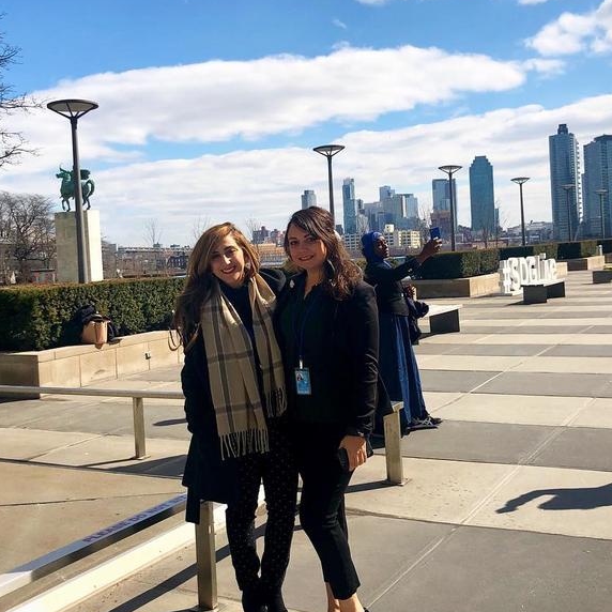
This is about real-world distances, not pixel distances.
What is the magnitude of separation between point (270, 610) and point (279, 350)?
1.12m

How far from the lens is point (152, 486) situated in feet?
17.8

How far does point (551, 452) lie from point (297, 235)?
376cm

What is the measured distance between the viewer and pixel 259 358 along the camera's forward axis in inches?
121

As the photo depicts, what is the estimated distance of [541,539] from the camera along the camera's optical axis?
4.23 metres

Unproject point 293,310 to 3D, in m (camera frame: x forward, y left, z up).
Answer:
(3.09, 0.05, -0.02)

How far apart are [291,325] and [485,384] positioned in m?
6.41

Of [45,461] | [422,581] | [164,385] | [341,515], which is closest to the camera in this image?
[341,515]

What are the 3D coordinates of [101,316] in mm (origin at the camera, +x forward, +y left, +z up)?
(10802, 2903, -145)

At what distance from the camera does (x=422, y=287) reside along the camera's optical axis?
2304 centimetres

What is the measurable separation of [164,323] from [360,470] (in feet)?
24.2

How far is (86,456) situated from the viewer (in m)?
6.48

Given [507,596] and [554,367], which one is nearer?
[507,596]

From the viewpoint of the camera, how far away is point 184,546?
4280 millimetres

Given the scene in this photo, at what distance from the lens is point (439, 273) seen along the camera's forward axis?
23.4 meters

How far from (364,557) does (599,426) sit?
11.6ft

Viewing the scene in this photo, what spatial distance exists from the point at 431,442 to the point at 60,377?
5.39 m

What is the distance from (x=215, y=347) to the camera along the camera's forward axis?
3.01 meters

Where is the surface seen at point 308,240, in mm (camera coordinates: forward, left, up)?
(3059, -10, 262)

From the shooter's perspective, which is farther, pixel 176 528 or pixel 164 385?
pixel 164 385

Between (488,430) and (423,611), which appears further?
(488,430)

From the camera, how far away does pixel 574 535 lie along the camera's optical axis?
14.0 ft

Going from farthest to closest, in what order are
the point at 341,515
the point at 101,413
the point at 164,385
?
the point at 164,385, the point at 101,413, the point at 341,515
